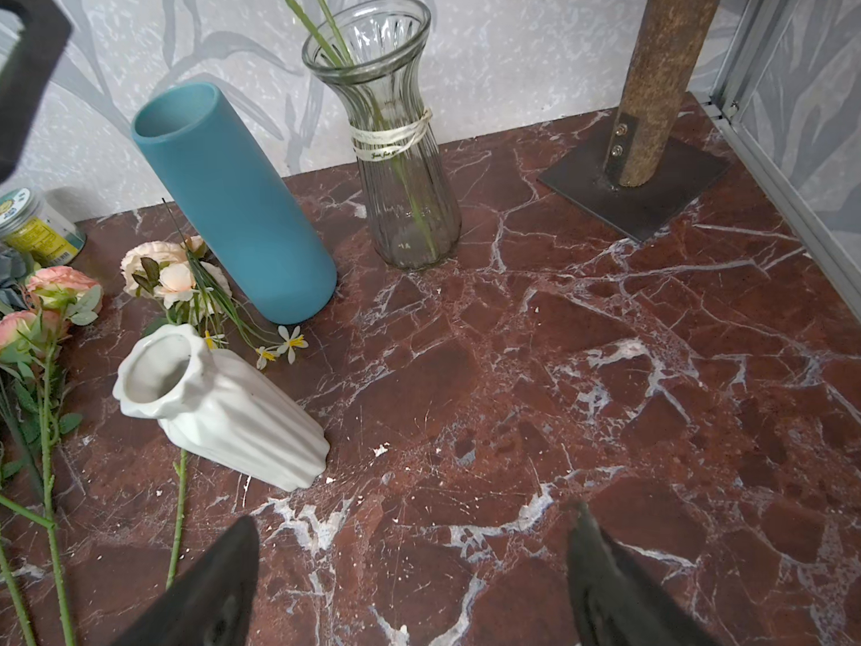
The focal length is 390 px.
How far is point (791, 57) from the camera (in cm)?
43.2
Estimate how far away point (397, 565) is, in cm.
29.7
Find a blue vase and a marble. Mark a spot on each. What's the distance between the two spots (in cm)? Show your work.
Blue vase: pixel (192, 137), depth ~ 26.9 cm
Marble: pixel (668, 380), depth ~ 32.5 cm
Gap in the image plane ~ 40.7 cm
Depth gap = 32.5 - 26.9 = 5.6 cm
Straight-line distance = sqrt(gap in the image plane**2 + depth gap**2) = sqrt(40.7**2 + 5.6**2) = 41.1 cm
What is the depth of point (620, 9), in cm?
45.3
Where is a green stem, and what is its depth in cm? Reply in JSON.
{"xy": [181, 468], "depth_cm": 36.6}
